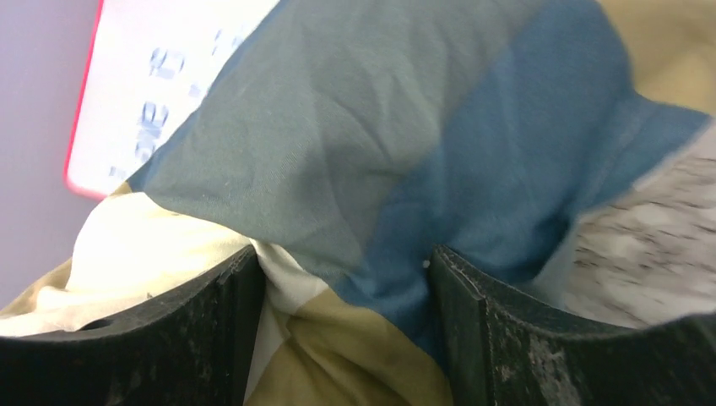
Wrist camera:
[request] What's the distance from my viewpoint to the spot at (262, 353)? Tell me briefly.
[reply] Looks like 12.4 cm.
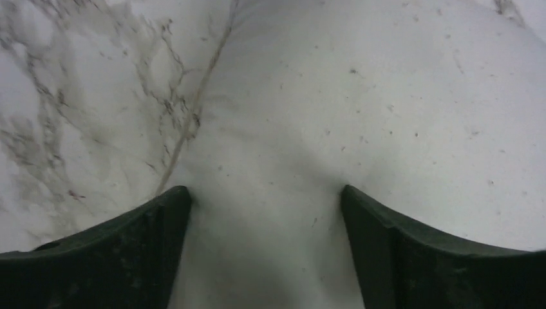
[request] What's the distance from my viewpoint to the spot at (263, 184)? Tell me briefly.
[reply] Looks like 13.8 cm.
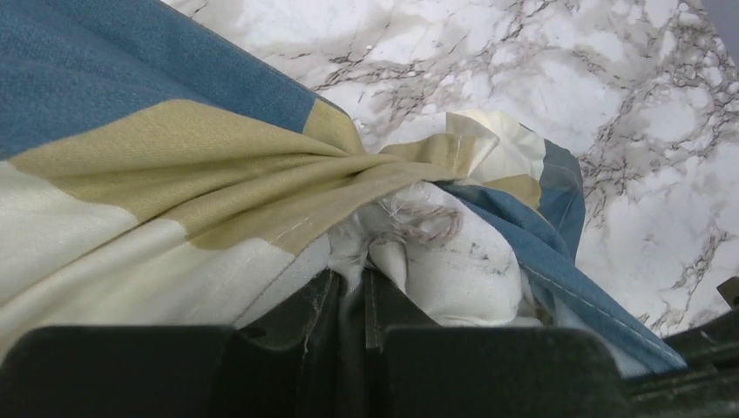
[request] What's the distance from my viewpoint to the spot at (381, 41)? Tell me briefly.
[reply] Looks like 25.6 cm.
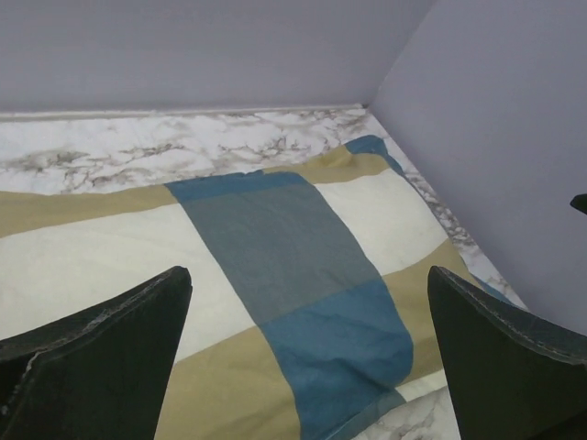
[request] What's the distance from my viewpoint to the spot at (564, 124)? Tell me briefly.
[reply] Looks like 69.8 cm.
